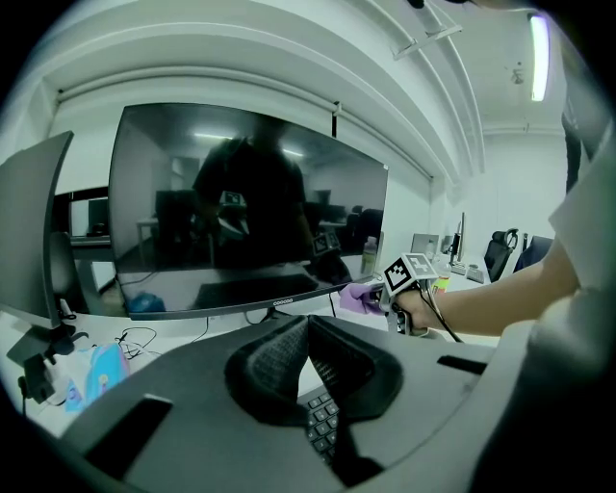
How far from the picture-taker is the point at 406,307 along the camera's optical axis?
238 mm

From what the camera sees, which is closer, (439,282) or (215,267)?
(215,267)

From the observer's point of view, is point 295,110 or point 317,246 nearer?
point 317,246

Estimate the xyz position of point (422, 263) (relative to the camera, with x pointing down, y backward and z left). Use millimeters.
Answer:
(39, -248, -231)

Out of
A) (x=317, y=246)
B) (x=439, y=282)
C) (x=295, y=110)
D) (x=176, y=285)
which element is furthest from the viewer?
(x=295, y=110)

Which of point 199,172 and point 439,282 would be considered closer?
point 199,172

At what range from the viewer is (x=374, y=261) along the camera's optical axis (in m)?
0.452

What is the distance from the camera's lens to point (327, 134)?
0.757 metres

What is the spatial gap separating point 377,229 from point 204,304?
47.7 cm

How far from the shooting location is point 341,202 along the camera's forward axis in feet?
1.072

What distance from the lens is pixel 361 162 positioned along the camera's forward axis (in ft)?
1.093

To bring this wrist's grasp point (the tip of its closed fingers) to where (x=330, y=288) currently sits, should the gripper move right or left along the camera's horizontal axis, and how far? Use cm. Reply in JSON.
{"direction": "right", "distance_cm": 5.3}

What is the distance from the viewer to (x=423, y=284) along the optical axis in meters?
0.232

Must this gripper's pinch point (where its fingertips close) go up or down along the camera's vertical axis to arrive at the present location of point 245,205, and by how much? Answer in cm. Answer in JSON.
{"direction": "up", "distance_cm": 11.8}

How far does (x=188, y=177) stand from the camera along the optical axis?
173mm

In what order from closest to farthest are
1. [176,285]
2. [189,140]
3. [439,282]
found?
[189,140], [176,285], [439,282]

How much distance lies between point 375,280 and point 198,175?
0.806 meters

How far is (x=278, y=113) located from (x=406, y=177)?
1340 millimetres

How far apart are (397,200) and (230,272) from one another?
1.426 m

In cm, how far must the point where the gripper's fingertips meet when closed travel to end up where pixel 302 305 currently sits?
40.1

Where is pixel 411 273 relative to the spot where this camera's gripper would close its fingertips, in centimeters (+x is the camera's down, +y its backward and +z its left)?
(0.1, -12.1, -18.2)

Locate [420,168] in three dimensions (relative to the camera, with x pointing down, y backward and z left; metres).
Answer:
(-0.894, -1.361, -1.338)

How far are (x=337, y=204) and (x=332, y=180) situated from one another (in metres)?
0.055

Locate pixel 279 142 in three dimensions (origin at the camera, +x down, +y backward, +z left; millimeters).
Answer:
(-185, -229, 50)

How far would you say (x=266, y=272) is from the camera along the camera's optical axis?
0.889ft

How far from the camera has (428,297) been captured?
0.709ft

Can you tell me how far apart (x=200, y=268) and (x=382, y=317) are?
20.61 inches
